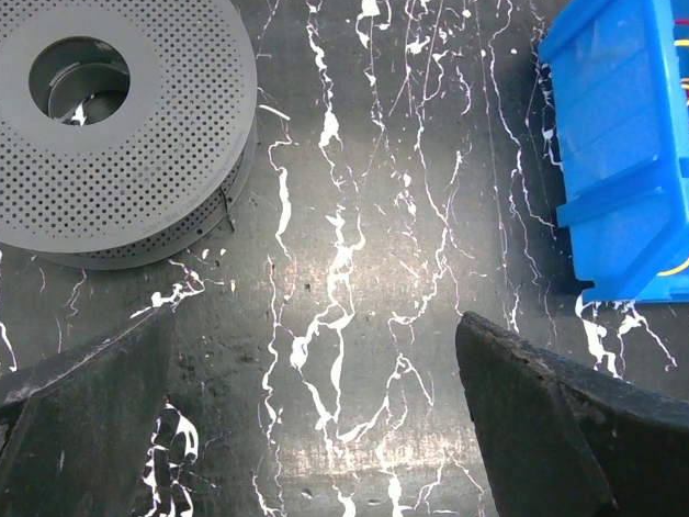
**Question:** To approach the grey spool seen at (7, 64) from its side facing away from the gripper, should you come in from the left or right, in the camera's view?
**Answer:** Left.

**Question:** Where would the grey spool land, bottom or top, once the image is given a quarter-turn counterclockwise?
**Answer:** Bottom.

